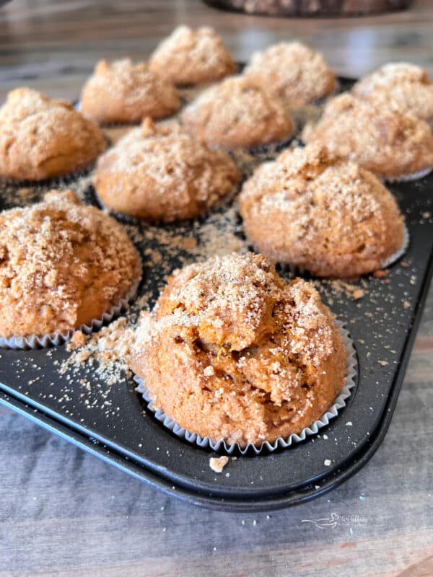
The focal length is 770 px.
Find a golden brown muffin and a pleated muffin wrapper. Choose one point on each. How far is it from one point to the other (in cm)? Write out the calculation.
Golden brown muffin: pixel (240, 351), depth ≈ 24.4 cm
Pleated muffin wrapper: pixel (265, 443), depth ≈ 23.6 cm
Offset across the image ≈ 2.9 cm
Depth offset = 24.4 - 23.6 = 0.8 cm
Distance = √(offset across the image² + depth offset²) = √(2.9² + 0.8²) = 3.0 cm
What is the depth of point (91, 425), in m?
0.244
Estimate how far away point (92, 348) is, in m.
0.270
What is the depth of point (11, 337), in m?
0.273
